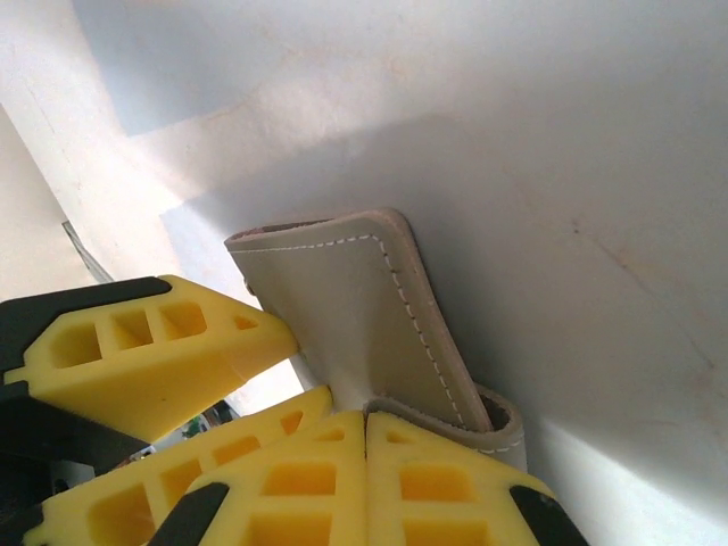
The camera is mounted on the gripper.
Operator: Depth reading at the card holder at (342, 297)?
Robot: 9.1 cm
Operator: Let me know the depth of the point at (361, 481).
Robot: 6.4 cm
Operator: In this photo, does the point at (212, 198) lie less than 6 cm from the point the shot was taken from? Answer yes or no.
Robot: no
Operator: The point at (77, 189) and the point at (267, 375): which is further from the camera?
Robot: the point at (77, 189)
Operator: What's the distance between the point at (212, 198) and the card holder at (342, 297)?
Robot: 8.7 cm
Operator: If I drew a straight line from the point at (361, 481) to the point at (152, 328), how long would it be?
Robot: 7.3 cm
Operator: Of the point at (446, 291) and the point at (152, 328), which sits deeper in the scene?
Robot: the point at (152, 328)
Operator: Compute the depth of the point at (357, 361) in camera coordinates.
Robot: 9.9 cm
